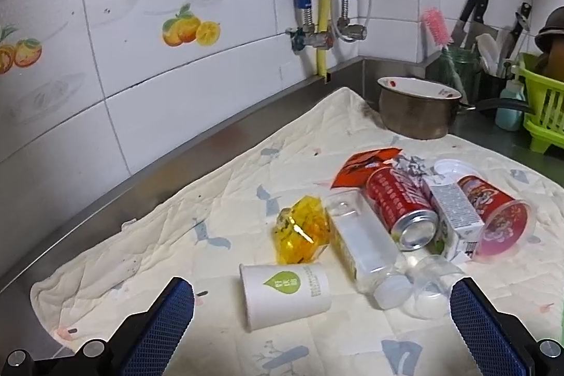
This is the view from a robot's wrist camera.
The estimated width of the red soda can at pixel <403, 207> is 2.4 in.
Of the orange foil packet and the steel pot at pixel <418, 109>, the one nearer the lens is the orange foil packet.
Relative to the camera, the red soda can at pixel <403, 207> sits at a depth of 14.4 in.
